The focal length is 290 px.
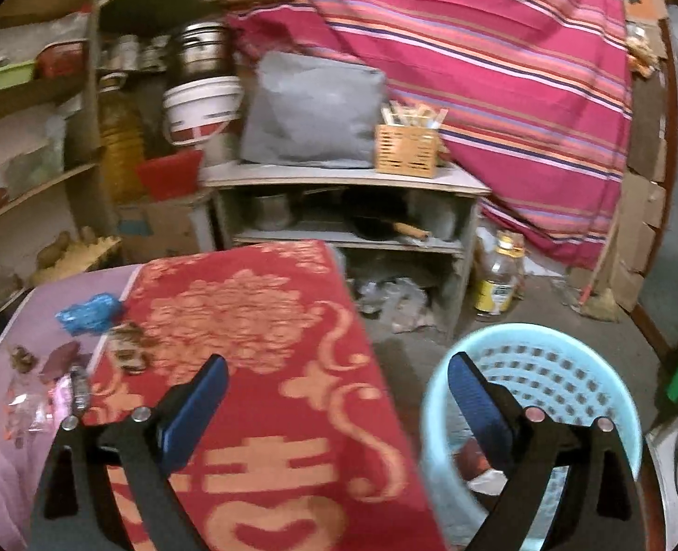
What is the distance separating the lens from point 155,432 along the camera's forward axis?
6.2 centimetres

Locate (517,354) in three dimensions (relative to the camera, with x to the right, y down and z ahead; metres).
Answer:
(0.214, 0.095, 0.288)

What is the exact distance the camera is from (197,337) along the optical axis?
30.3 centimetres

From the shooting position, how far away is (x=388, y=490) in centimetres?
16.1

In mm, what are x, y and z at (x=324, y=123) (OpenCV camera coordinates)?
(-40, -413, 706)

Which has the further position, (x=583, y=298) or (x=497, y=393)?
(x=583, y=298)

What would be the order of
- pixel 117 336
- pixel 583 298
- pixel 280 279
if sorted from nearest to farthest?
pixel 117 336, pixel 280 279, pixel 583 298

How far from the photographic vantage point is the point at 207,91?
74.0cm

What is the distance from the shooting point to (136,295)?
0.36 m

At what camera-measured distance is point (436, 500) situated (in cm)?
15.1

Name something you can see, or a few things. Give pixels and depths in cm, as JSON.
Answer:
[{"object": "basket", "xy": [546, 363], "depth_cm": 27.4}]

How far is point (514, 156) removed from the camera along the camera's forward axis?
2.893 ft

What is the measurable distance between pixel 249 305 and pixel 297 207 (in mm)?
631

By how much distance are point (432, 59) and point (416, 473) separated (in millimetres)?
1104

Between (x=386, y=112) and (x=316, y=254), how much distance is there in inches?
19.80

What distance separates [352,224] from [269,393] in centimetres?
66.7

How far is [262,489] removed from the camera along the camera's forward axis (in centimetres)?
16.3

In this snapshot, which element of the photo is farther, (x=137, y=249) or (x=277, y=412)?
(x=137, y=249)
